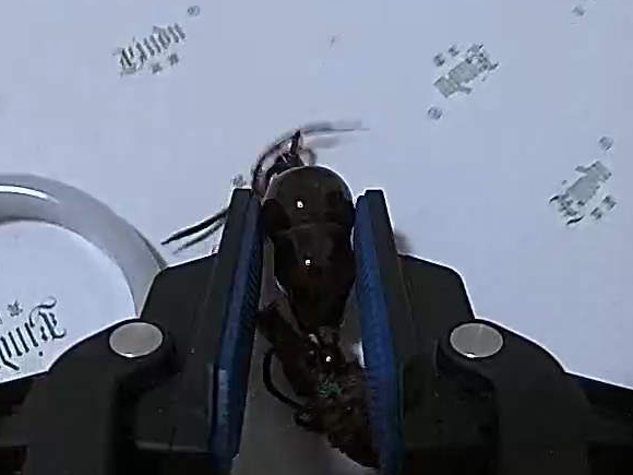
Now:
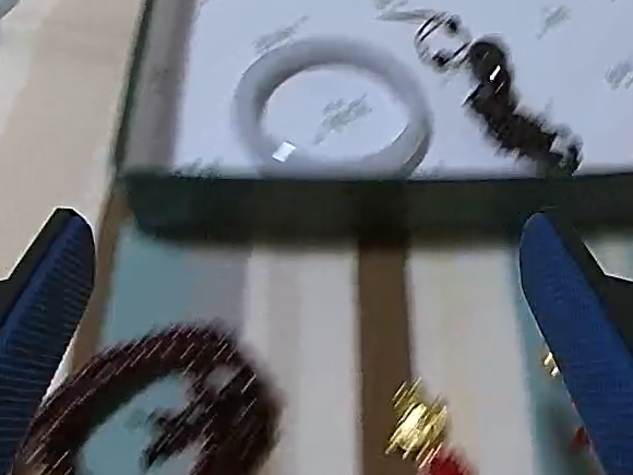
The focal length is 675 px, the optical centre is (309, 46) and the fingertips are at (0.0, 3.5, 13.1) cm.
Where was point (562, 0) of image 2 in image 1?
[482, 27]
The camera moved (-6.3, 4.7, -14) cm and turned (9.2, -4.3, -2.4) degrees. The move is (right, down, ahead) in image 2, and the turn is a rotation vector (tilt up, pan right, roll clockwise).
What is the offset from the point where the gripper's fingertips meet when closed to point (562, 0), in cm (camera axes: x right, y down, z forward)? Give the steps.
Same point in image 1: (482, 27)
Lens distortion: large, but it has little effect on this depth
With the camera's turn undone = (482, 27) rotated by (-9.2, 4.3, 2.4) degrees = (538, 145)
Shift in y = 145 - 0 = 145 px
Pixels from centre = 145 - 46 = 99 px
Depth = (focal length * move down - pixels from centre * move ahead) / shift = (675 * 4.7 - 99 * (-14)) / 145 = (3172.5 - (-1386)) / 145 = 4558.5 / 145 = 31.4 cm
Right of the camera ≈ 12.4 cm
Down from the camera ≈ -2.2 cm
Offset = (right, down, depth) - fingertips = (12.4, -2.2, 31.4) - (0.0, 3.5, 13.1) = (12.4, -5.7, 18.3) cm
Would closing now pinch that exact spot? no
